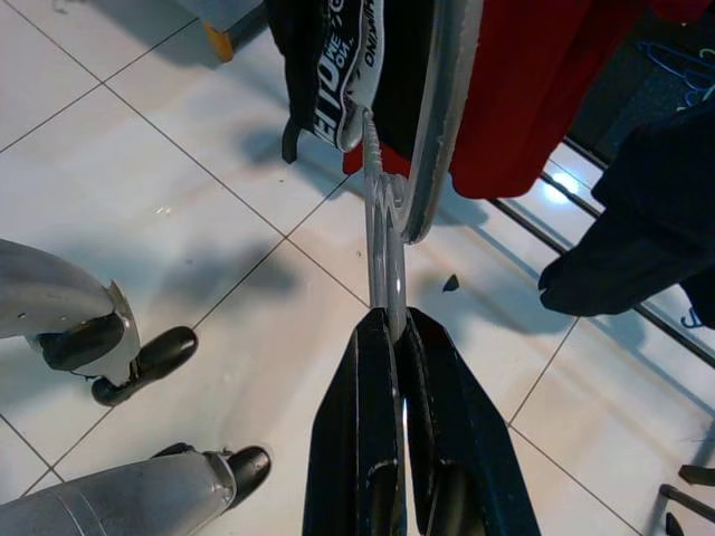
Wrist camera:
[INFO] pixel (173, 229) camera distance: 32.7 in
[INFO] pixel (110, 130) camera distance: 34.7 in
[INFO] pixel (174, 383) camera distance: 28.8 in
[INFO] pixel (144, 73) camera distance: 36.6 in
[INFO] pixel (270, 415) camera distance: 28.9 in
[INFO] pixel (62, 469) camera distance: 26.3 in
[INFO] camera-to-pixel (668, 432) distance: 33.2 in
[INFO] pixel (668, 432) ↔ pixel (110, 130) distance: 47.6 in
